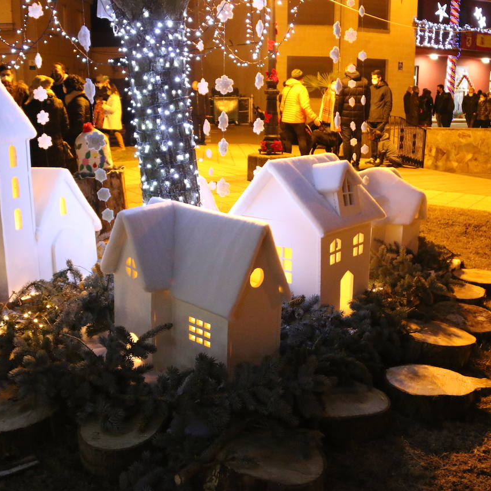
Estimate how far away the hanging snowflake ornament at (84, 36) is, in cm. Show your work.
Edge pixels: (83, 25), (85, 51)
True span ≈ 23.2 cm
Span in the image = √((85 - 83)² + (51 - 25)²) = 26 px
Focal length ≈ 640 px
Distance = focal length · true span / span in the image = 640 · 23.2 / 26 = 571.1 cm
